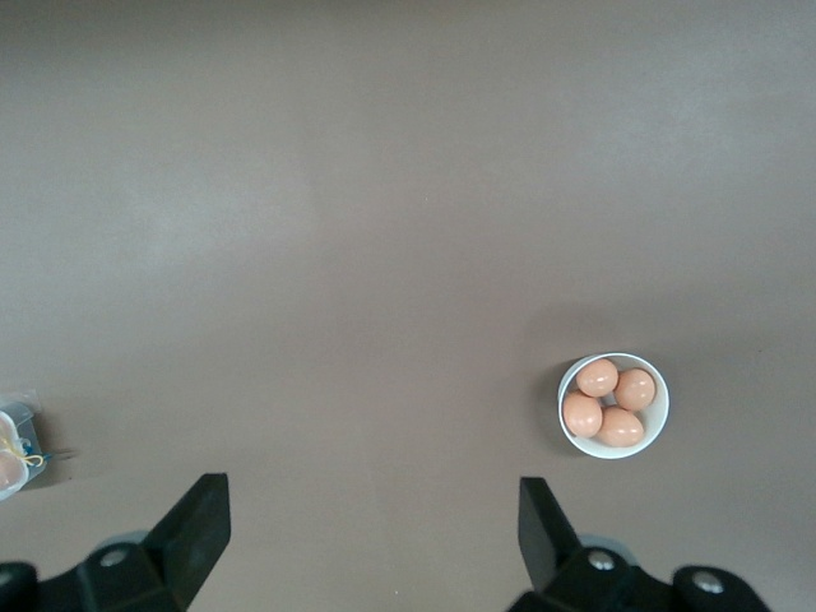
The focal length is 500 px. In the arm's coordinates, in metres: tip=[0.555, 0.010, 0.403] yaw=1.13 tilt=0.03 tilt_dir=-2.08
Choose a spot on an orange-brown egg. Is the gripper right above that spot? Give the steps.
Orange-brown egg: at (621, 427)
Spot straight below the gripper: (409, 320)
Offset right in the image ≈ 0.222 m
Offset up in the image ≈ -0.107 m
Image right, in the arm's axes = (cos(yaw), sin(yaw)) = (cos(1.13), sin(1.13)) = (0.427, 0.904)
Image up, in the arm's axes = (-sin(yaw), cos(yaw)) = (-0.904, 0.427)
Move = offset right · image right + offset up · image up = 0.222 · (0.427, 0.904) + (-0.107) · (-0.904, 0.427) = (0.192, 0.155) m
Goal = tip + move = (0.555, 0.010) + (0.192, 0.155) = (0.747, 0.165) m
Length of the move = √(0.192² + 0.155²) = 0.247 m
Lined up (within 0.02 m)? 0.247 ≥ 0.02, so no
